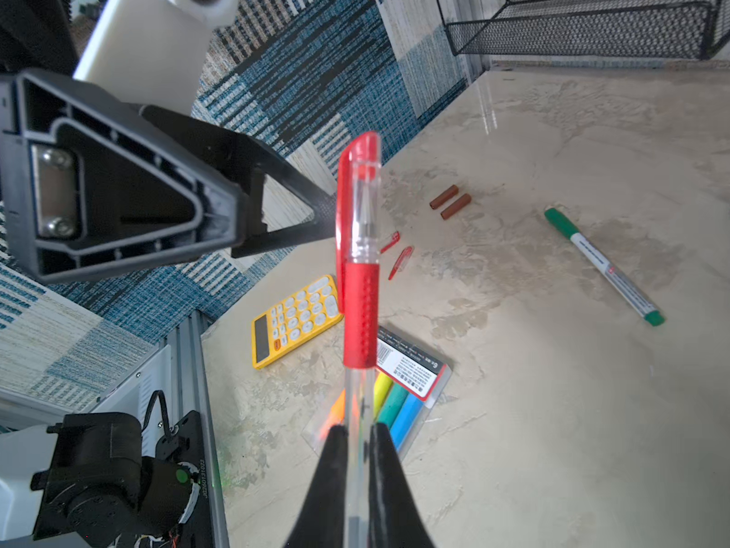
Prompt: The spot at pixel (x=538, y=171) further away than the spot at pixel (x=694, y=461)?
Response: yep

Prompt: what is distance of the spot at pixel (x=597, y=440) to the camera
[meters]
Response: 0.224

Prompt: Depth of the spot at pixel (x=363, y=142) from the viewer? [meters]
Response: 0.091

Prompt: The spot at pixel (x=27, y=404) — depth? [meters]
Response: 0.514

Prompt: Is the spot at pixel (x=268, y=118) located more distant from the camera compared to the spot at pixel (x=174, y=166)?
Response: yep

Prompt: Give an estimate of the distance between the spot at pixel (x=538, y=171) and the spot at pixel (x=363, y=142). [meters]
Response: 0.378

